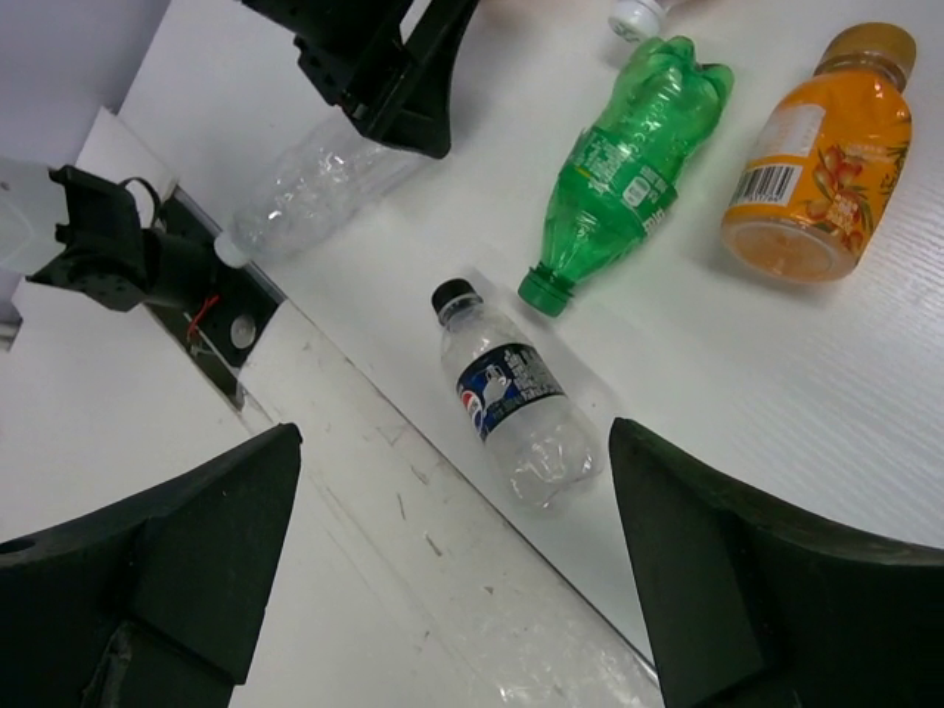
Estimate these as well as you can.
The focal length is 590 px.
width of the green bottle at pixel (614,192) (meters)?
approx. 0.060 m

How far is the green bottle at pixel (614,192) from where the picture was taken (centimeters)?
approx. 30.5 cm

